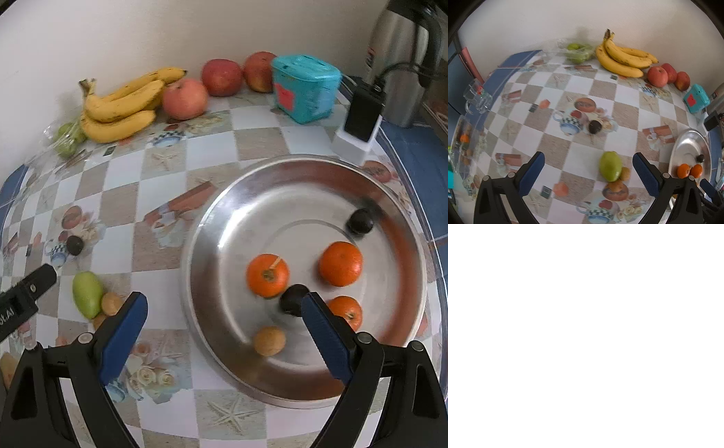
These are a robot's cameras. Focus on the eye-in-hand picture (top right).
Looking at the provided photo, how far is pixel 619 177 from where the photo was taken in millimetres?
163

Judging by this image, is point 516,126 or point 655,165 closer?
point 655,165

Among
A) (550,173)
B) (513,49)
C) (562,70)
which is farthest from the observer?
(513,49)

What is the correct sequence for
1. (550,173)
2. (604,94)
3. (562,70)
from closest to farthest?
(550,173) < (604,94) < (562,70)

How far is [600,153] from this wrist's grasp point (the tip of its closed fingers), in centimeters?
7.7

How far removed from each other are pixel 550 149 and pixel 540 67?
29.3cm

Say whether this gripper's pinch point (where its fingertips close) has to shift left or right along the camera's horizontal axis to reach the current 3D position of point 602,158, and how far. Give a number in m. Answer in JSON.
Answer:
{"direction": "right", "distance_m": 0.025}

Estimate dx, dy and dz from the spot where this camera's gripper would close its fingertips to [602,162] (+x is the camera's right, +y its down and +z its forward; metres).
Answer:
(0.024, 0.032, 0.034)

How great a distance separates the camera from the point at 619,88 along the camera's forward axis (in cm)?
27.0

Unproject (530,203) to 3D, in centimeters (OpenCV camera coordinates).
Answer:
(-11.9, 17.1, 14.4)

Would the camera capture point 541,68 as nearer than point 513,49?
Yes

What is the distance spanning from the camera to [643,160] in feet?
0.29

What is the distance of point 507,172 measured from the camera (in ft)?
0.56

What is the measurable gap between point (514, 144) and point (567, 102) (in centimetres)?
16.8

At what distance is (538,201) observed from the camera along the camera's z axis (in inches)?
5.84

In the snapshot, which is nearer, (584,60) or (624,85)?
(624,85)

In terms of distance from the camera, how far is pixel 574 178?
0.578 ft

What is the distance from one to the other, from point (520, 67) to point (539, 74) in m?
0.16

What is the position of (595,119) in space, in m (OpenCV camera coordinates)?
(0.016, -0.003, 0.231)

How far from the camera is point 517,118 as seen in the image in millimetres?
233

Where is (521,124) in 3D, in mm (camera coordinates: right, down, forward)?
(-163, 8, 226)

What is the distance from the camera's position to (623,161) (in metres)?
0.19

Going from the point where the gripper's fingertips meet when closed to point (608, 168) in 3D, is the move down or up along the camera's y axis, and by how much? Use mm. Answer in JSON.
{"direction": "down", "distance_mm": 40}

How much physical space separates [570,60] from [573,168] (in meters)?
0.35

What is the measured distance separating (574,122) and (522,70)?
1.050 ft

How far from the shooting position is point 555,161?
0.624ft

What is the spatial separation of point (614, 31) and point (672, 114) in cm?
35.0
